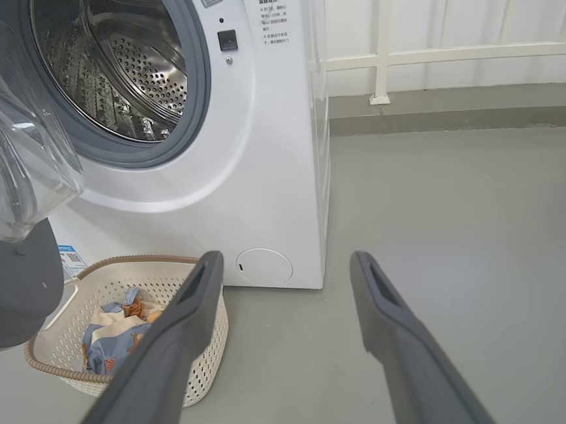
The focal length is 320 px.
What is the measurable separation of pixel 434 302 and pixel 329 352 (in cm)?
20.7

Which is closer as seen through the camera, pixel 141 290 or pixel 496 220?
pixel 141 290

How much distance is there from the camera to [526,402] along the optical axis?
42.8 centimetres

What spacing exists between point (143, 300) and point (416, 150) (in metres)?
0.874

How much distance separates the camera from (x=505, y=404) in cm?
43.0

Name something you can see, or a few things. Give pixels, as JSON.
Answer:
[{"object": "basket", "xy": [55, 365]}]

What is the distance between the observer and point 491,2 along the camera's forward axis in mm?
974

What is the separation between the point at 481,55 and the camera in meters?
1.039

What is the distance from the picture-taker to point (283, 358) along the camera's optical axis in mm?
522

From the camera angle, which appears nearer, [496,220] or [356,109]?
[496,220]

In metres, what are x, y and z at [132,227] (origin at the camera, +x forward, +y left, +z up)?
(0.569, 0.270, -0.029)

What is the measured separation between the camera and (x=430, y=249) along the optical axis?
0.670m

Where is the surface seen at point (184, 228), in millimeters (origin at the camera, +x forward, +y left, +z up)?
(552, 171, -30)

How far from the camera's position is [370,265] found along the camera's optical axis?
9.1 cm

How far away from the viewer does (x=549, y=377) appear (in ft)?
1.474

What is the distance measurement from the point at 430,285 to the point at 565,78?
1.081 metres

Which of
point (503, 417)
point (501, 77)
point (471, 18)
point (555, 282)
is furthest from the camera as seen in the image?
point (501, 77)

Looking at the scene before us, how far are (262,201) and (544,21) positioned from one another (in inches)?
44.41
